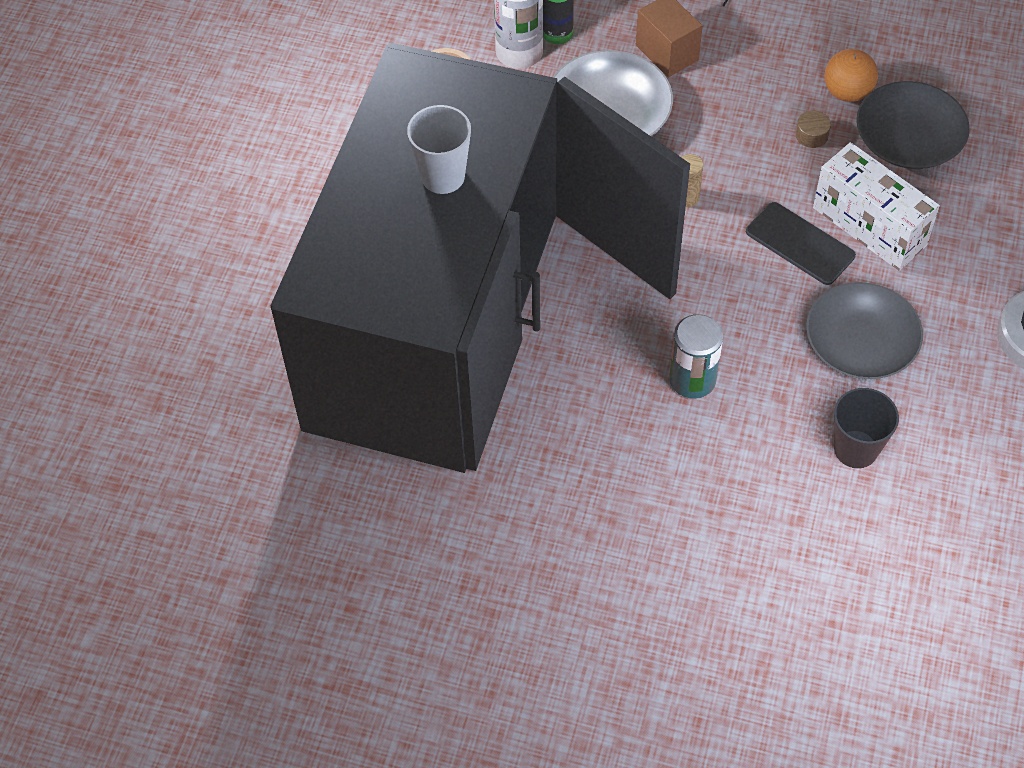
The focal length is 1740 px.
The estimated depth of the box at (668, 35) from the camera is 2.7 metres.
The estimated distance from the point at (822, 357) to the can at (695, 356) is 0.2 metres.
The point at (209, 133) is at a depth of 2.7 metres.
Relative to the camera, the phone at (800, 243) sits at a depth of 2.6 metres.
From the viewpoint of this photo, the cup at (863, 426) is 2.4 metres away.
The estimated depth of the point at (822, 357) from the camera is 2.4 metres.
Seen from the camera, the can at (695, 356) lies at a depth of 2.3 metres.
The distance from the camera to the point at (915, 117) is 2.7 metres.
